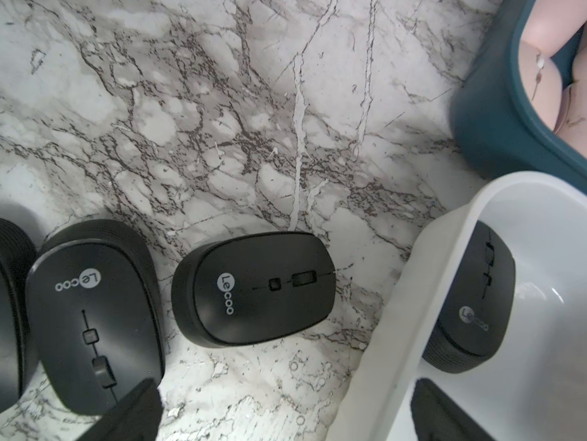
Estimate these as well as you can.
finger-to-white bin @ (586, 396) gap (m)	0.23
